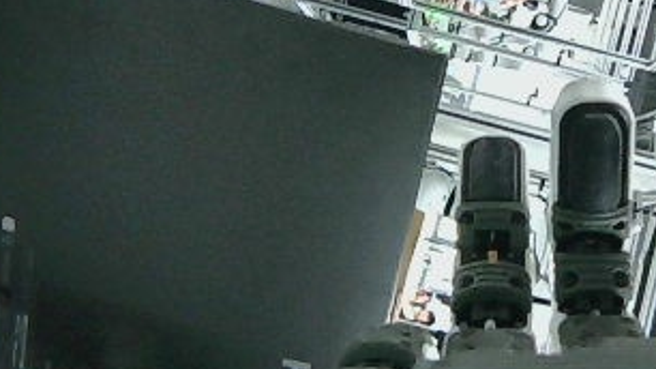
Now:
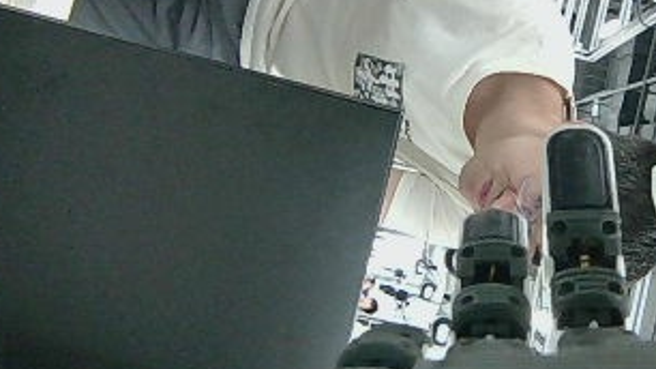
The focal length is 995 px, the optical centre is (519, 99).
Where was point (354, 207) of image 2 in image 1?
[393, 157]
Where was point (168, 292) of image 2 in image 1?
[203, 247]
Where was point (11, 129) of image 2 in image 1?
[47, 72]
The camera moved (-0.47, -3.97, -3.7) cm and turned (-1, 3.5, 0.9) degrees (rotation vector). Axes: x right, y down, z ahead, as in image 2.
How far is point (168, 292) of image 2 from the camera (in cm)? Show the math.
Match in image 1: (203, 247)
Lens distortion: small
Without the rotation = (203, 247) rotated by (1, -3.5, -0.9) degrees = (138, 238)
Disparity in y = 238 - 292 = -54 px
Pixels from centre = 238 - 99 = 139 px
Depth = (focal length * move down - pixels from centre * move ahead) / disparity = (995 * (-3.97) - 139 * (-3.7)) / (-54) = (-3950.15 - (-514.3)) / (-54) = -3435.85 / (-54) = 63.6 cm
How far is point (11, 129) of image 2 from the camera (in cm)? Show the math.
Match in image 1: (47, 72)
Lens distortion: small
Without the rotation = (47, 72) rotated by (1, -3.5, -0.9) degrees = (-31, 62)
Disparity in y = 62 - 129 = -67 px
Pixels from centre = 62 - 99 = -37 px
Depth = (focal length * move down - pixels from centre * move ahead) / disparity = (995 * (-3.97) - (-37) * (-3.7)) / (-67) = (-3950.15 - 136.9) / (-67) = -4087.05 / (-67) = 61.0 cm
